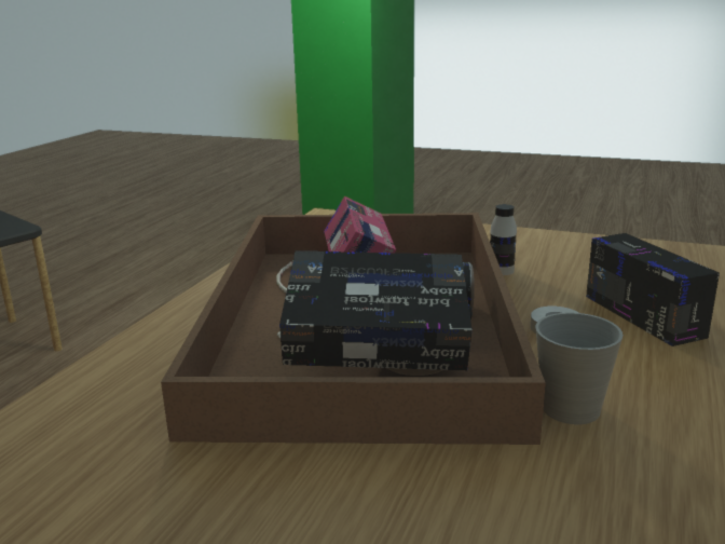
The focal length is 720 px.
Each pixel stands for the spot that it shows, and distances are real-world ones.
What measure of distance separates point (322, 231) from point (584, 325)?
0.595 metres

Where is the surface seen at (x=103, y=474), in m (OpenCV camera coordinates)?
(-0.265, 0.207, 0.729)

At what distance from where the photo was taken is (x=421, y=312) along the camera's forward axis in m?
0.813

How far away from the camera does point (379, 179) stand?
2.893 metres

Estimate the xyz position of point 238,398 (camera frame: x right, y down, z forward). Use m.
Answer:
(-0.131, 0.134, 0.756)

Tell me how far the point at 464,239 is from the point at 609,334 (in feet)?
1.705

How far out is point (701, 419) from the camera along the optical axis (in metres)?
0.802

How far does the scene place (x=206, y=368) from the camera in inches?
35.31

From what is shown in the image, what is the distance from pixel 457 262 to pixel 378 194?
2027 mm

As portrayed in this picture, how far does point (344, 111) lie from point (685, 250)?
171.3 centimetres

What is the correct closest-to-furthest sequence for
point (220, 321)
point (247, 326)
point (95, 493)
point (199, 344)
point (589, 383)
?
point (95, 493) < point (589, 383) < point (199, 344) < point (220, 321) < point (247, 326)

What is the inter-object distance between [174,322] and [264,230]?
30.4cm

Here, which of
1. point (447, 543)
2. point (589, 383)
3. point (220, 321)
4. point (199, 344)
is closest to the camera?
point (447, 543)

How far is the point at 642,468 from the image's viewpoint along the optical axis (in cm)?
72.2

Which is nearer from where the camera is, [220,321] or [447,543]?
[447,543]

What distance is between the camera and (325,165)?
2.888 meters

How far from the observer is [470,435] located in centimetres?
76.2

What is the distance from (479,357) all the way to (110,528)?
1.618ft

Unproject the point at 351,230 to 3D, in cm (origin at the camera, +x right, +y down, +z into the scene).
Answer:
(-1.8, -6.4, 111.0)

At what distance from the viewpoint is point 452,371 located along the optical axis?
0.905 meters

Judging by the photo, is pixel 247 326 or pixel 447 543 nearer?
pixel 447 543

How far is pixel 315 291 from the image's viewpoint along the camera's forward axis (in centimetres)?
84.5
